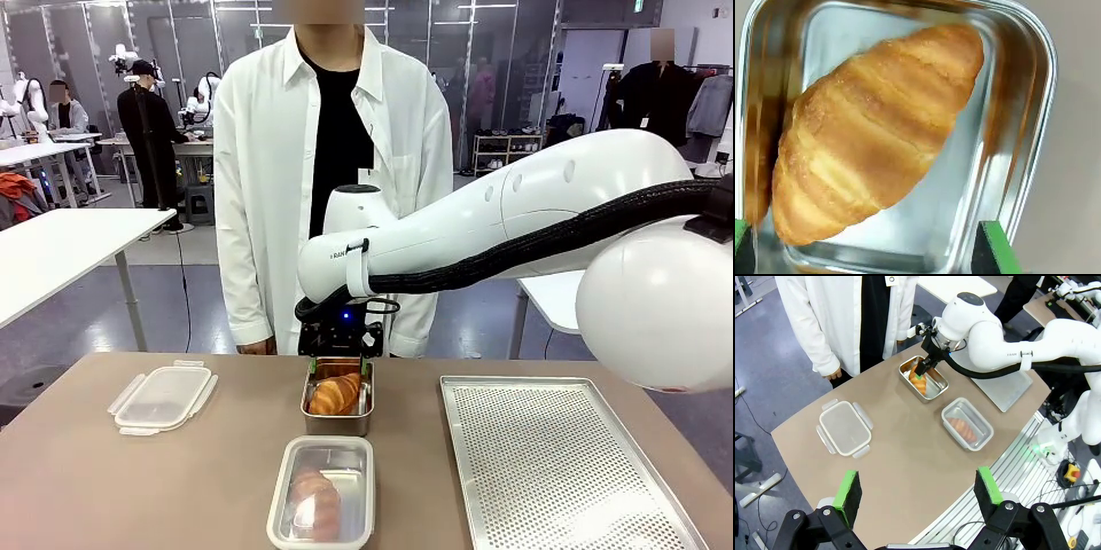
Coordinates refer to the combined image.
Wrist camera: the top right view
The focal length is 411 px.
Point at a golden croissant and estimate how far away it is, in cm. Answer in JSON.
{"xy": [871, 130], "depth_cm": 17.6}
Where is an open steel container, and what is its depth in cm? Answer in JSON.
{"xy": [1035, 57], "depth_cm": 16.0}
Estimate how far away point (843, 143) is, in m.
0.176
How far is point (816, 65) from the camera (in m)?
0.211
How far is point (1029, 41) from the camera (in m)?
0.160
